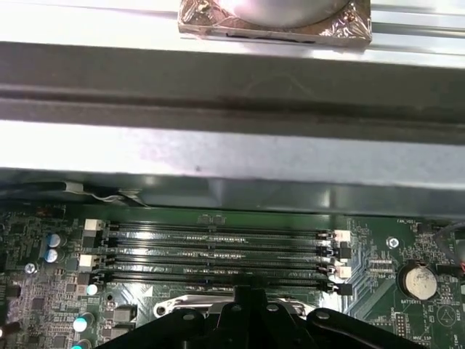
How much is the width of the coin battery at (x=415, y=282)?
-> 0.8 inches
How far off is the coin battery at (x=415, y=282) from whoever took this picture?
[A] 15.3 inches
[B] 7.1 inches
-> [B] 7.1 inches
